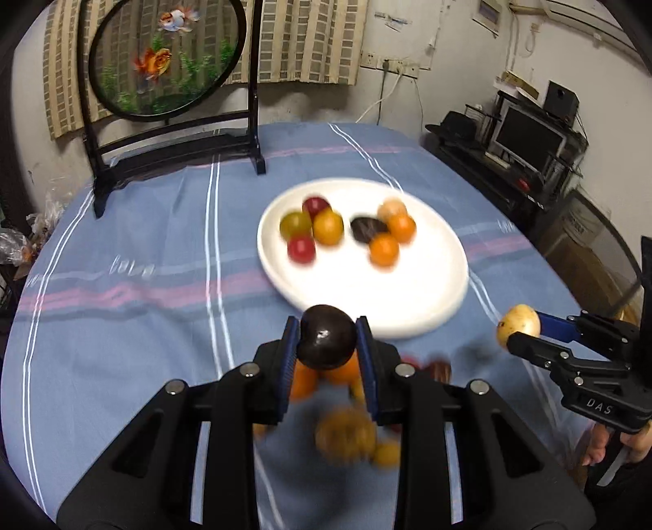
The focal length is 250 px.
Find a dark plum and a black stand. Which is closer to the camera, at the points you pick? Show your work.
Dark plum: pixel (326, 341), depth ~ 10.6 cm
Black stand: pixel (255, 139), depth ~ 42.8 cm
Compare the depths: 10.6 < 42.8
Answer: dark plum
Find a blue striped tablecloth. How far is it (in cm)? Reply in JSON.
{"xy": [122, 286], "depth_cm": 22.0}
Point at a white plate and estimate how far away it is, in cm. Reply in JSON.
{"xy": [408, 302], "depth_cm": 26.2}
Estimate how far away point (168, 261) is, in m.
0.268
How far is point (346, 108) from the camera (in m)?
1.044
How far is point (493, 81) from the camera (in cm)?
101.7
